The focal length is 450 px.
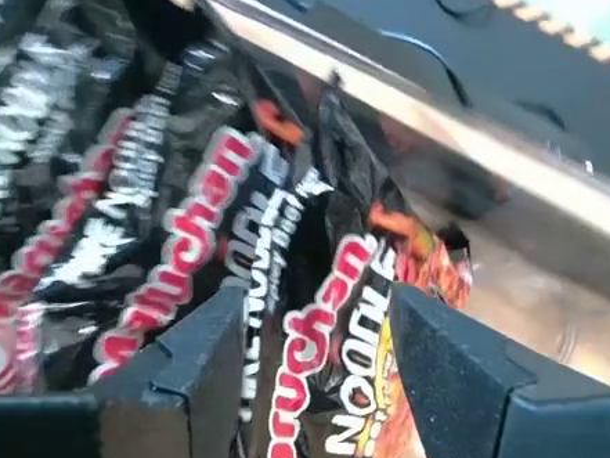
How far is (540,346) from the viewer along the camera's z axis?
198 mm

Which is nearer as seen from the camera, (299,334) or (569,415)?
(569,415)

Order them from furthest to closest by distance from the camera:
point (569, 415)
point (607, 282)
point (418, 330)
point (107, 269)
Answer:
1. point (607, 282)
2. point (107, 269)
3. point (418, 330)
4. point (569, 415)

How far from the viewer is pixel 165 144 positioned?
120 mm

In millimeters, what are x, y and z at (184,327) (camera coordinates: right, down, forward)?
(-22, 18, 79)

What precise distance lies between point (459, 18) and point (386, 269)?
14.5cm

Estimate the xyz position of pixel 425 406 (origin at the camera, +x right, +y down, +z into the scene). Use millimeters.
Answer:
(23, 34, 86)

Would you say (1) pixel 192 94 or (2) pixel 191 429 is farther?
(1) pixel 192 94

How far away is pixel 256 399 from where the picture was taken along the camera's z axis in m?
0.111

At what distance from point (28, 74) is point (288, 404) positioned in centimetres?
10.9

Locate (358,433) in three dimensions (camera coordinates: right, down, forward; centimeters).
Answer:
(1.5, 5.9, 13.0)

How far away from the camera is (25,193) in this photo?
0.108m

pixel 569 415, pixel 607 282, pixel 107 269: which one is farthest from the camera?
pixel 607 282

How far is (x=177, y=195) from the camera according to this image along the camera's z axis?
117mm

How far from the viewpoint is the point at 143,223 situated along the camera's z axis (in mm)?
114

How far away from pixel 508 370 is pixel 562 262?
0.154 m

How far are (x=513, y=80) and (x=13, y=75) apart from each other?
199 millimetres

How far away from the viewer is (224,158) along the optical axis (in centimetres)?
12.2

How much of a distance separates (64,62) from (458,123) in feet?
0.492

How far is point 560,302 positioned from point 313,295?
0.134 metres

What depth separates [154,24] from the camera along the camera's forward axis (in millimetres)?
123

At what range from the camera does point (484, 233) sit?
20.3 centimetres

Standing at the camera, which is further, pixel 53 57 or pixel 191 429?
pixel 53 57
